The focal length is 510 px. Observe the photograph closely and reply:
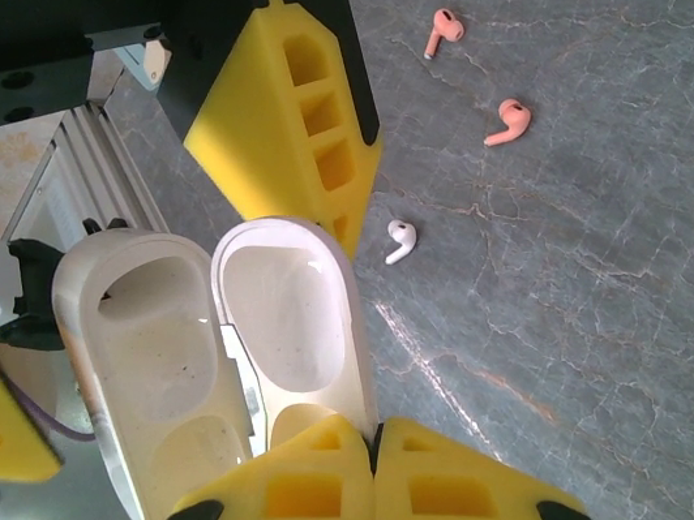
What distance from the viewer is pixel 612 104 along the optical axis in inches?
10.78

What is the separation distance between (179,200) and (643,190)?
1.371ft

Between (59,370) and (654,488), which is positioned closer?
(654,488)

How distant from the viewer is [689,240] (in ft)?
0.812

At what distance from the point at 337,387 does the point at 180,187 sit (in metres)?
0.476

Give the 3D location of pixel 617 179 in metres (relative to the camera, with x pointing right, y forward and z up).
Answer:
(0.149, 0.270, 0.044)

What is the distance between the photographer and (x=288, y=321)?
9.0 centimetres

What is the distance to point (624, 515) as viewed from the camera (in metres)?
0.258

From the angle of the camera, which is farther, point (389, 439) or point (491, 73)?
point (491, 73)

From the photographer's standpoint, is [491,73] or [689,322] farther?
[491,73]

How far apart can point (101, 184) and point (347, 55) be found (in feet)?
1.923

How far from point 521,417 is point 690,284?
118mm

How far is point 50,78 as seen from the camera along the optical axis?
0.115 m

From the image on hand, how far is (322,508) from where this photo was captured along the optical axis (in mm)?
72

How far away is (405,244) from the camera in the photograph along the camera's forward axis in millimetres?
343

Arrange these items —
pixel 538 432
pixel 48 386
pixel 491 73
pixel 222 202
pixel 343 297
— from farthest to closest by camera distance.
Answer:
pixel 48 386, pixel 222 202, pixel 491 73, pixel 538 432, pixel 343 297

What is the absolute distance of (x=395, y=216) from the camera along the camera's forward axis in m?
0.359

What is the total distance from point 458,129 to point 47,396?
59.1cm

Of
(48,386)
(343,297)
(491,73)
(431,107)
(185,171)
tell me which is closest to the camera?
(343,297)

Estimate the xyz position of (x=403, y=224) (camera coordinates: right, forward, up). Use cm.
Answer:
(3.8, 34.3, 2.4)

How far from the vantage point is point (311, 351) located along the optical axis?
0.089m

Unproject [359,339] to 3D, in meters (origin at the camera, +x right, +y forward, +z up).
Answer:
(0.002, 0.081, -0.013)

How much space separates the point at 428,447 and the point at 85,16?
110 millimetres
